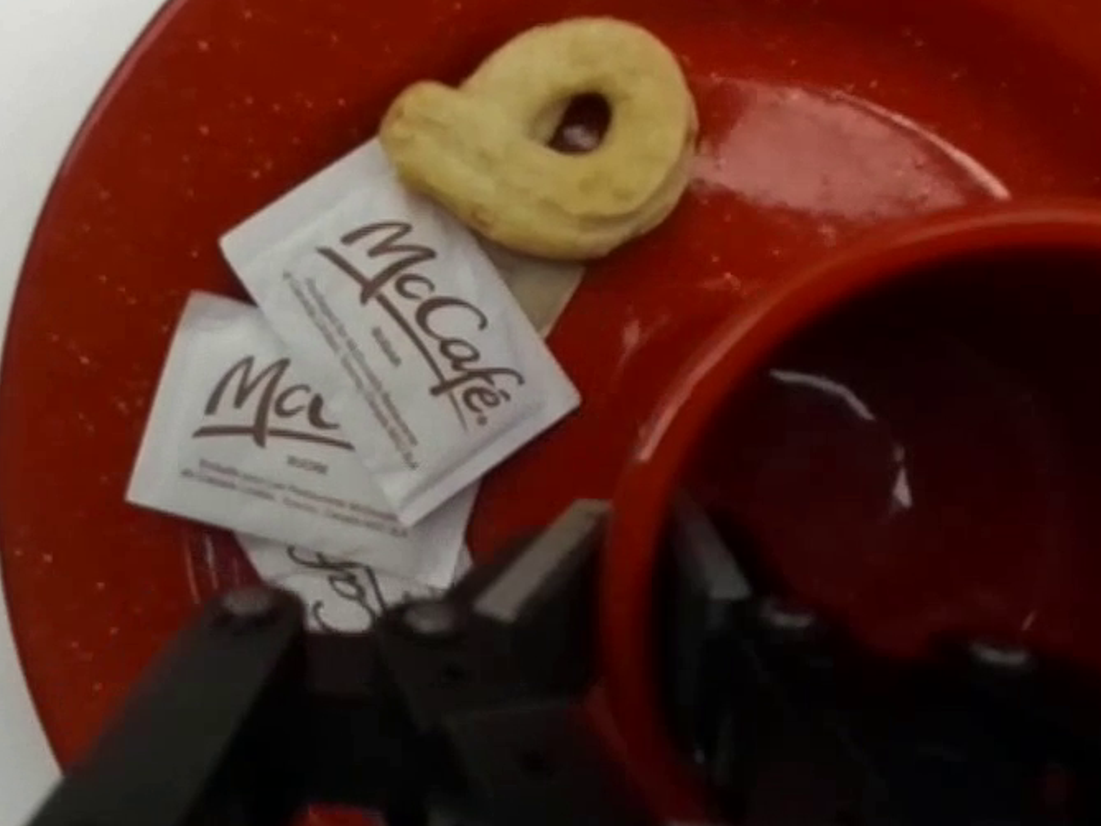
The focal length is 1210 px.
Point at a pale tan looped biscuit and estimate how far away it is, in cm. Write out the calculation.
Pixel: (560, 204)
Edges: (441, 202), (685, 86)
Apparent size = √((685 - 441)² + (202 - 86)²) = 270 px
True size ≈ 4.7 cm
Depth = focal length × true size / apparent size = 1210 × 4.7 / 270 = 21.1 cm
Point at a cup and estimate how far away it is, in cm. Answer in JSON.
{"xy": [1057, 435], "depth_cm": 20.1}
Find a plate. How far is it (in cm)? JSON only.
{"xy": [970, 18], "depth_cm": 21.2}
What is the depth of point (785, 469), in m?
0.215
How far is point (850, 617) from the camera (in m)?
0.218
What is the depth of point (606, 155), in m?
0.213
